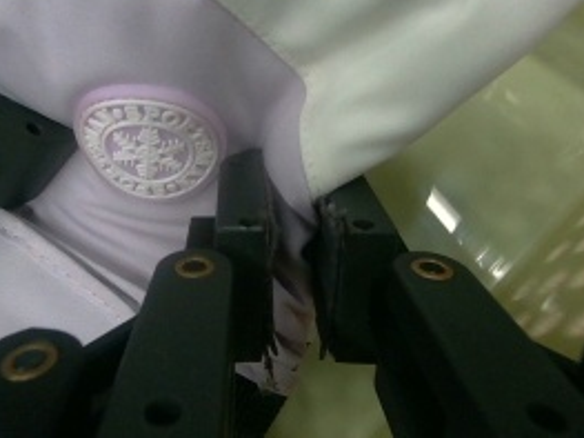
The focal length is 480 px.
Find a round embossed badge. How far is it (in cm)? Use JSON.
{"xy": [145, 127], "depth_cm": 8.7}
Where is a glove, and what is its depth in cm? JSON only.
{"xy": [207, 32], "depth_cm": 8.0}
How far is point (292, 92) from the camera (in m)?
0.085
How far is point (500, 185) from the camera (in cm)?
16.7
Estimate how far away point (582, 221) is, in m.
0.150
